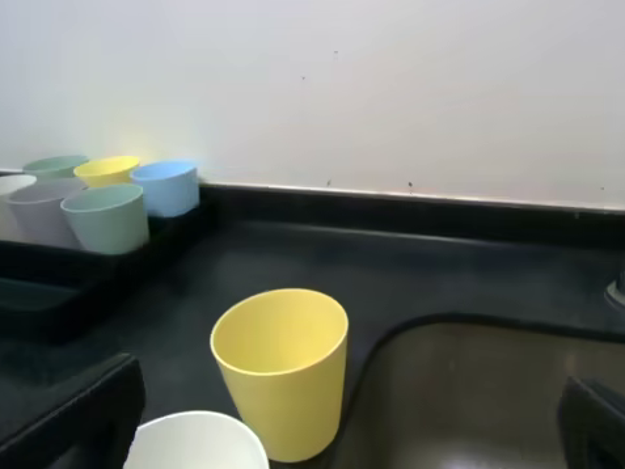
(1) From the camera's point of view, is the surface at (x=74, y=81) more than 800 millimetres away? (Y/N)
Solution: N.
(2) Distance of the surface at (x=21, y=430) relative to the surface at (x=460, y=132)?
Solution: Approx. 475 millimetres.
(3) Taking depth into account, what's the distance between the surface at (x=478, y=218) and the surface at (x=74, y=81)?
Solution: Approx. 557 millimetres.
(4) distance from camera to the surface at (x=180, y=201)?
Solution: Approx. 542 millimetres.
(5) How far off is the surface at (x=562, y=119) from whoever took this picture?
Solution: Approx. 430 millimetres.
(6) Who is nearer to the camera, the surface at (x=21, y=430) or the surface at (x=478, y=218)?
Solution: The surface at (x=21, y=430).
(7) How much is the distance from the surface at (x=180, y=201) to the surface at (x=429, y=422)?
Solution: Approx. 390 millimetres.
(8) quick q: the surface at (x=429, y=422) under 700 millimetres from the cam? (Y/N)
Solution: Y.
